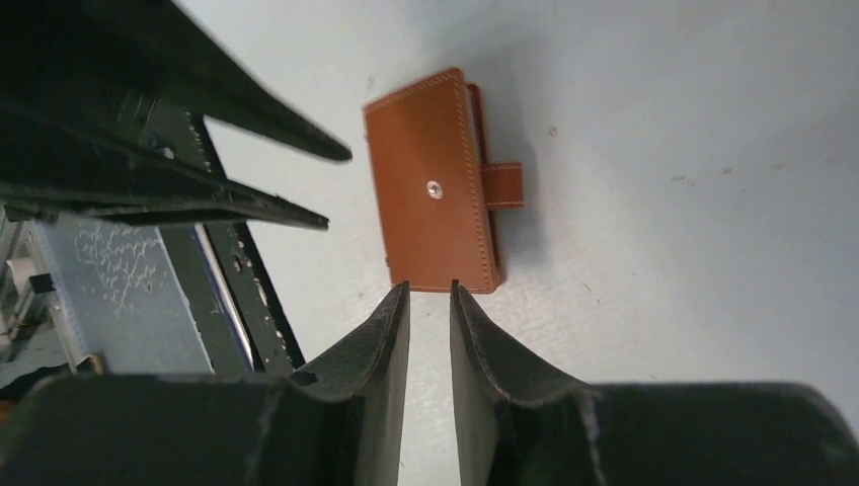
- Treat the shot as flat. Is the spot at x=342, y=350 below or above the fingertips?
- Below.
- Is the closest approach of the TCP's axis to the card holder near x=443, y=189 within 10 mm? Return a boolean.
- False
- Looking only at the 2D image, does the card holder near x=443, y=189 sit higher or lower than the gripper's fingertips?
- Higher.
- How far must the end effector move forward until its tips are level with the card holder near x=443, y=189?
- About 73 mm.
